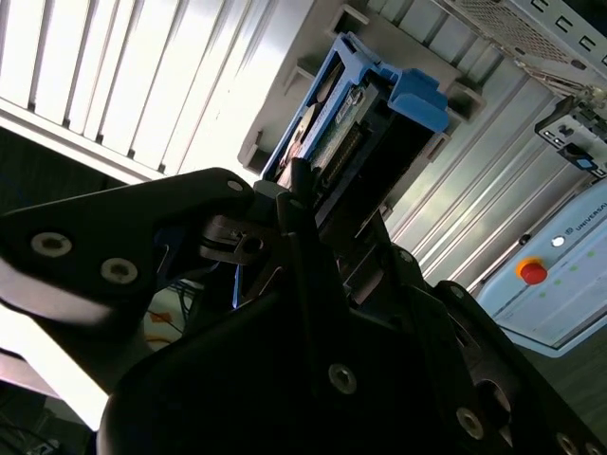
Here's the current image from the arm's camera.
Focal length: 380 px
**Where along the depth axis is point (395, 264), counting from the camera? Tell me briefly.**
About 11.9 cm from the camera.

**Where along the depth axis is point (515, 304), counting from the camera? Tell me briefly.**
About 54.1 cm from the camera.

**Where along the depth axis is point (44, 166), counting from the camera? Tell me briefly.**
About 133.5 cm from the camera.

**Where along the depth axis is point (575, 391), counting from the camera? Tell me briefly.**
About 214.1 cm from the camera.

